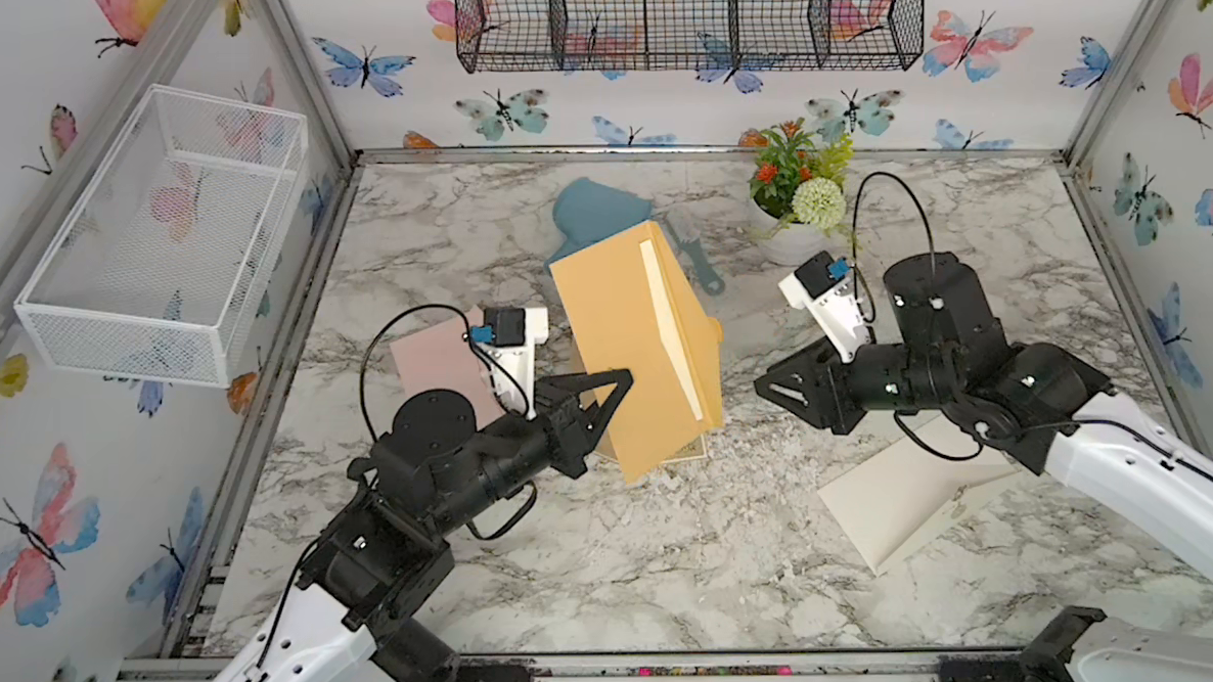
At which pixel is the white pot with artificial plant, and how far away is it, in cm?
(798, 203), 96.6 cm
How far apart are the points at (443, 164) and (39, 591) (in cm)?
73.1
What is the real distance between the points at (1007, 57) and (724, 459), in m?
0.714
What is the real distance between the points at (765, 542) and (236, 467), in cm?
65.9
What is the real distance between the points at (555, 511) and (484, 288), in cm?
33.5
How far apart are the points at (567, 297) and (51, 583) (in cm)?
54.6
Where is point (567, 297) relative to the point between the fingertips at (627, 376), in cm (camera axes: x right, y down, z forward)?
-5.0, -7.7, -4.1
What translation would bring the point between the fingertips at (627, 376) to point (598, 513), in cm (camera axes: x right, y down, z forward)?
-4.3, 18.9, 17.4
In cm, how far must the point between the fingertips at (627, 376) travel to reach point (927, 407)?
26.1
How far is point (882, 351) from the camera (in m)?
0.652
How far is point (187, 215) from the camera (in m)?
0.912
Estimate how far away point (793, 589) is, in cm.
82.9
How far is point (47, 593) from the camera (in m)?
0.699
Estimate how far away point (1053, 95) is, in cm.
117.9
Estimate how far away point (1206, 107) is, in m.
0.980
